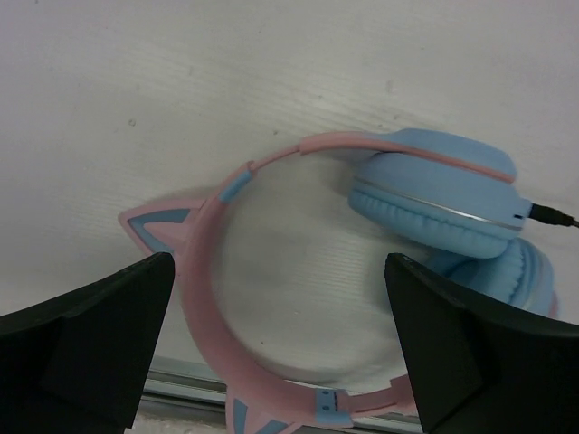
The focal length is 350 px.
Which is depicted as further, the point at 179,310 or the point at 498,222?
the point at 179,310

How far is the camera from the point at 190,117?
0.215 metres

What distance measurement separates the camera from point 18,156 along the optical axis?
0.208 metres

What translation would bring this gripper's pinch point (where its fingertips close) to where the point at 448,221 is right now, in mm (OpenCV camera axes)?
(79, -17, 15)

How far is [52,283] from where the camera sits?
223mm

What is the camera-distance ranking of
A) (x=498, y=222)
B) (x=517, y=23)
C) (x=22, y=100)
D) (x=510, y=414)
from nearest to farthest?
(x=510, y=414), (x=498, y=222), (x=22, y=100), (x=517, y=23)

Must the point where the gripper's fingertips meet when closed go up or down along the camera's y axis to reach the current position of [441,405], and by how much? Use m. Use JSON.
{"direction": "down", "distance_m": 0.034}

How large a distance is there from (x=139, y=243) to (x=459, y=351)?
18.1 cm

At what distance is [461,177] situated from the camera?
0.532 feet

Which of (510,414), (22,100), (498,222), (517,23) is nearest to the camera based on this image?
(510,414)

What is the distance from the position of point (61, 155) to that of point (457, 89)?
0.824ft

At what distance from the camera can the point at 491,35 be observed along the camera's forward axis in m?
0.225

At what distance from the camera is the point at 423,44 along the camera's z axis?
0.221 m

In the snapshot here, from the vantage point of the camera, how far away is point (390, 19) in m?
0.217

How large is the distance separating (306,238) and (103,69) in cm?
15.9

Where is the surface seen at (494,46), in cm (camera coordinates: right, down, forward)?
(13.1, -11.3, 22.6)

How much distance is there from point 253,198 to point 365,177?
77 mm

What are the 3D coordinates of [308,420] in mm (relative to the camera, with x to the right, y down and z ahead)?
(11, 125, 219)

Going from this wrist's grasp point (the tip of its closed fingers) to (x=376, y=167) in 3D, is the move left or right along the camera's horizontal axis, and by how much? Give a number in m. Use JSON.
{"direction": "right", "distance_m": 0.049}

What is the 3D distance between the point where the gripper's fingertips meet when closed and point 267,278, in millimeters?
91

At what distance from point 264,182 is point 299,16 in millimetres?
102

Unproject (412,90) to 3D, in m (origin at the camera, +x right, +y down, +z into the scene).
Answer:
(0.077, -0.084, 0.225)

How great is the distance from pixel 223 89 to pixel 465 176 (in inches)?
5.69

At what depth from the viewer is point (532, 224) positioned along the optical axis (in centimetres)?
25.0

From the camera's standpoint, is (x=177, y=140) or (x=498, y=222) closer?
(x=498, y=222)

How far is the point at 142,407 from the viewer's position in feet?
0.787
